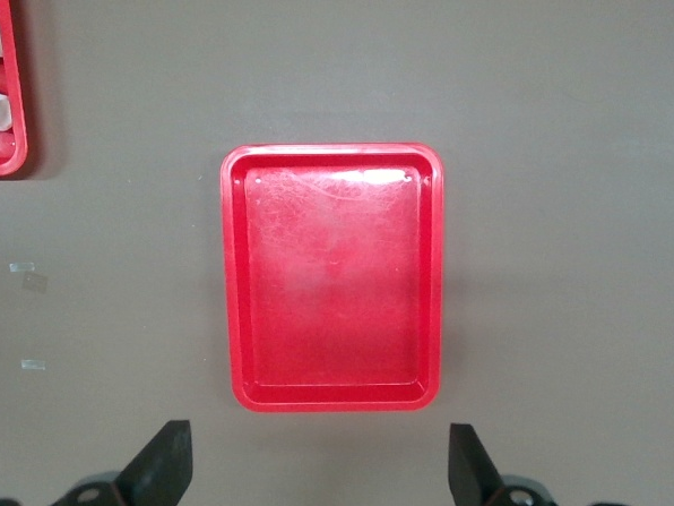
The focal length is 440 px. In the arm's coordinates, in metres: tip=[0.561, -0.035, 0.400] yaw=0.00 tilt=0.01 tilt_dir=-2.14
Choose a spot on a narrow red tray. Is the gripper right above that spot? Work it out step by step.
Narrow red tray: pixel (330, 275)
Where the gripper would land: (343, 281)
Gap right in the image: about -0.016 m
Gap up in the image: about 0.008 m
Image right, in the arm's axes = (cos(yaw), sin(yaw)) = (cos(0.00), sin(0.00)) = (1.000, 0.000)
Image up, in the arm's axes = (-sin(yaw), cos(yaw)) = (0.000, 1.000)
Move = gap right * image right + gap up * image up = -0.016 * (1.000, 0.000) + 0.008 * (0.000, 1.000) = (-0.016, 0.008) m
Goal = tip + move = (0.561, -0.035) + (-0.016, 0.008) = (0.545, -0.027) m
Distance to move = sqrt((-0.016)^2 + 0.008^2) = 0.018 m
Lined up (within 0.02 m)? 0.018 < 0.02, so yes
